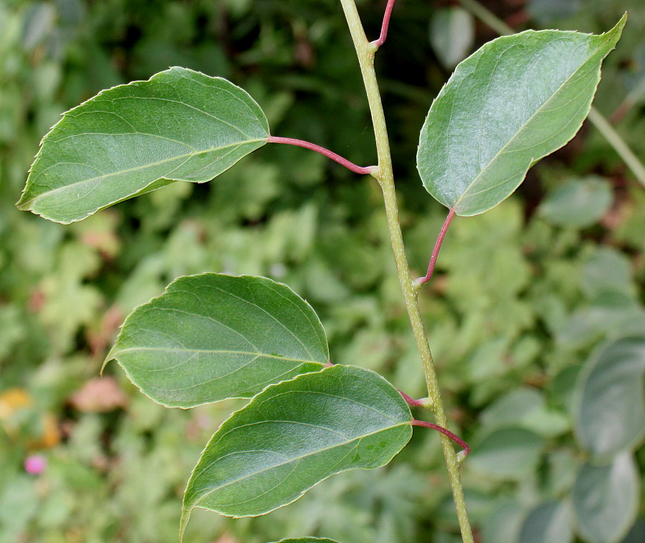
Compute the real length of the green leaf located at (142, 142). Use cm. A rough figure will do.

8 cm

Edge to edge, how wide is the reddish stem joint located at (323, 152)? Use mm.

2 mm

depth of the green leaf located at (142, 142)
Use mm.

293 mm

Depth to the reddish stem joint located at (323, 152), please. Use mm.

301 mm

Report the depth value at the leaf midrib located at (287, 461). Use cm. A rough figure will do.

29 cm

